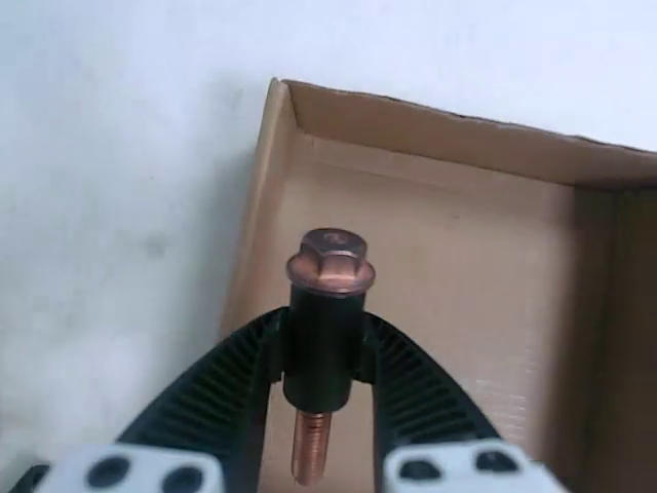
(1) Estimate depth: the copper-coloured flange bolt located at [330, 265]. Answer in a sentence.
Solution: The copper-coloured flange bolt located at [330, 265] lies at roughly 0.113 meters from the camera.
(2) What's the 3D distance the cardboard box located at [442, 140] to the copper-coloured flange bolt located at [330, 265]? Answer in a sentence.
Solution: The cardboard box located at [442, 140] and the copper-coloured flange bolt located at [330, 265] sit about 0.074 meters from each other.
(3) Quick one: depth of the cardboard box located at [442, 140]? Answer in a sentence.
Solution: The camera sees the cardboard box located at [442, 140] at a depth of 0.161 meters.
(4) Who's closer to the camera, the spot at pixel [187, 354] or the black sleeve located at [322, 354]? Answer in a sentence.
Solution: For the spot at pixel [187, 354] versus the black sleeve located at [322, 354], closer to the camera is the black sleeve located at [322, 354].
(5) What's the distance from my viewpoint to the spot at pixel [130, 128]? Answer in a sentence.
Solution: The range from the camera to the spot at pixel [130, 128] is 0.184 meters.
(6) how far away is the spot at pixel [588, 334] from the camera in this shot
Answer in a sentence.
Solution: The distance from the camera to the spot at pixel [588, 334] is 0.187 meters.
